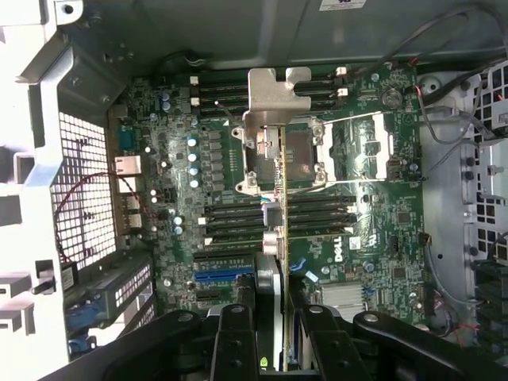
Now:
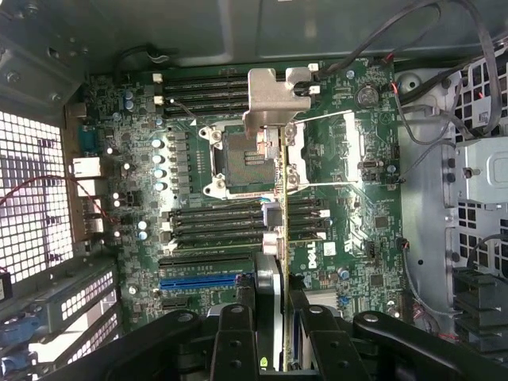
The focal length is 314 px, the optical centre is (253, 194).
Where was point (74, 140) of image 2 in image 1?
[115, 140]
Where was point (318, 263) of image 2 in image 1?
[344, 256]
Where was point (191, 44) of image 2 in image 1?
[229, 48]
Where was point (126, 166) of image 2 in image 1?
[163, 164]
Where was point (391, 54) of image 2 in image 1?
[416, 58]
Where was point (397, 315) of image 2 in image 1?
[419, 306]
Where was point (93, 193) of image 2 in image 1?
[134, 189]
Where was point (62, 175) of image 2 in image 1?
[106, 172]
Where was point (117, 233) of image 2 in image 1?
[154, 228]
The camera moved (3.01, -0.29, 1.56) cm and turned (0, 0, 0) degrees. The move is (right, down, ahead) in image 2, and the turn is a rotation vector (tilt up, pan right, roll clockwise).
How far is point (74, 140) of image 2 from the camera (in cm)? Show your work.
Same point in image 1: (115, 140)
Lens distortion: small
With the camera's turn undone = (115, 140) rotated by (0, 0, 0) degrees = (115, 140)
Parallax in x = 115 − 74 = 41 px
Pixels from centre = 115 − 253 = -138 px
Depth = (focal length × move right − pixels from centre × move ahead) ÷ parallax = (314 × 3.01 − (-138) × 1.56) ÷ 41 = (945.14 − (-215.28)) ÷ 41 = 1160.42 ÷ 41 = 28.3 cm
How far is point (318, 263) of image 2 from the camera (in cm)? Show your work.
Same point in image 1: (344, 256)
Lens distortion: small
With the camera's turn undone = (344, 256) rotated by (0, 0, 0) degrees = (344, 256)
Parallax in x = 344 − 318 = 26 px
Pixels from centre = 344 − 253 = 91 px
Depth = (focal length × move right − pixels from centre × move ahead) ÷ parallax = (314 × 3.01 − 91 × 1.56) ÷ 26 = (945.14 − 141.96) ÷ 26 = 803.18 ÷ 26 = 30.9 cm
